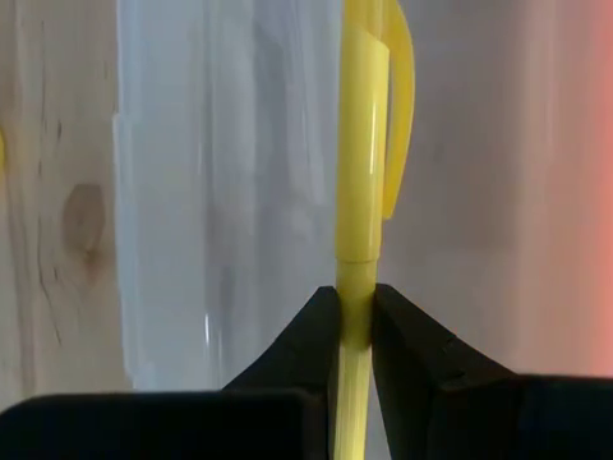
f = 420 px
Who's farther from the camera here, the spot at pixel [604, 277] or the yellow pen @ [358, 166]? Answer in a sentence.
Between the yellow pen @ [358, 166] and the spot at pixel [604, 277], the one that lies farther from the camera is the spot at pixel [604, 277].
Taking 300 millimetres as the threshold, is the spot at pixel [469, 76] beyond it from the camera? (yes/no)
no
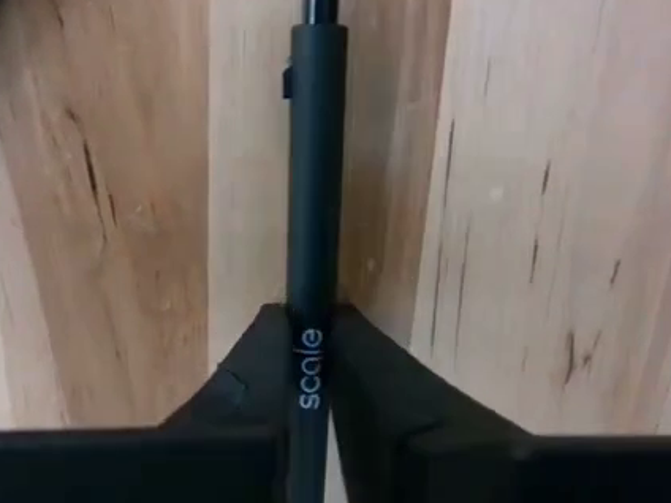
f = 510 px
Taking 200 millimetres as the threshold, is the black pen @ [314, 192] beyond it from the camera? (yes/no)
no
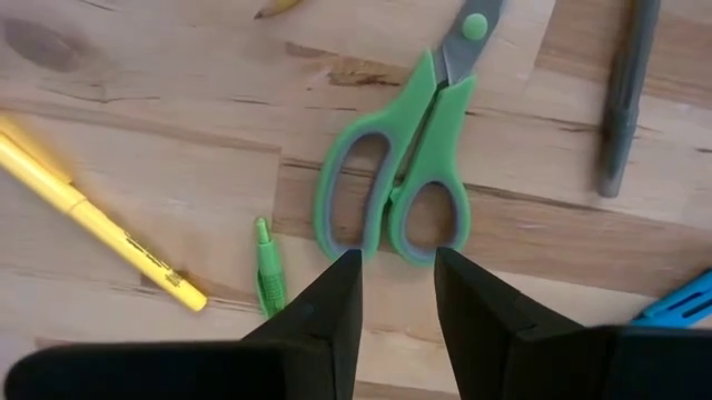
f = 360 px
Taking 200 millimetres as the threshold, is the green-handled scissors @ [442, 136] beyond it from the camera? (yes/no)
no
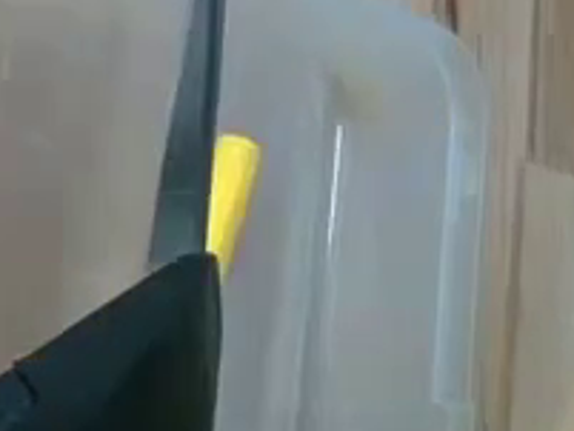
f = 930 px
Taking 82 millimetres as the threshold, is the spot at pixel [47, 278] beyond it from the camera? (yes/no)
yes
